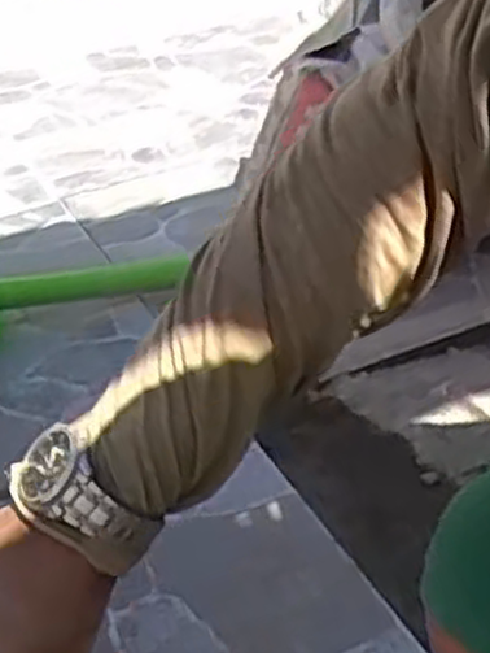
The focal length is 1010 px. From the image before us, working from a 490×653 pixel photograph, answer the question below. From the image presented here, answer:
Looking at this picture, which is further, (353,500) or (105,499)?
(353,500)

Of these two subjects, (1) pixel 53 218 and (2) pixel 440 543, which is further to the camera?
(1) pixel 53 218

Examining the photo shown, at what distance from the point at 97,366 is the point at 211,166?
35.3 centimetres

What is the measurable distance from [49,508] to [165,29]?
1.32 meters

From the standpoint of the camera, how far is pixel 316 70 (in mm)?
858

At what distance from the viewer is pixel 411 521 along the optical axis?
71.9cm

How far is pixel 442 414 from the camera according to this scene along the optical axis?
2.552 feet

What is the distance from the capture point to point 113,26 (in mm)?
1509

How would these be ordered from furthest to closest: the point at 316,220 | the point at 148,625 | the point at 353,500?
the point at 353,500, the point at 148,625, the point at 316,220

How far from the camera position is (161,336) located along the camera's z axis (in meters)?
0.44

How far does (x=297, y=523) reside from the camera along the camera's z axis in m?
0.70

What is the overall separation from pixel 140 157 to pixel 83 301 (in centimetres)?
28.2

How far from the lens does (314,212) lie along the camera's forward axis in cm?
41.8

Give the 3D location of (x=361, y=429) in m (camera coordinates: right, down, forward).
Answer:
(0.088, 0.078, 0.784)

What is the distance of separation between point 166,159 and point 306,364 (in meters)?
0.71

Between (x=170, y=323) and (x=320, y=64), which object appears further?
(x=320, y=64)

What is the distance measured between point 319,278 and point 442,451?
367 millimetres

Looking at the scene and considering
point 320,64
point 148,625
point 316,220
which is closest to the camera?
point 316,220

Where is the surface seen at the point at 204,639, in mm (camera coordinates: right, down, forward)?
(-26, 190, 624)

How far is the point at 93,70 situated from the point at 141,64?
6.4 centimetres

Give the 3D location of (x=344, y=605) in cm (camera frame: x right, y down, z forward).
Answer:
(6.2, 17.5, 65.1)

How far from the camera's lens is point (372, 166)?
1.334ft

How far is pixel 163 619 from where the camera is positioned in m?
0.63
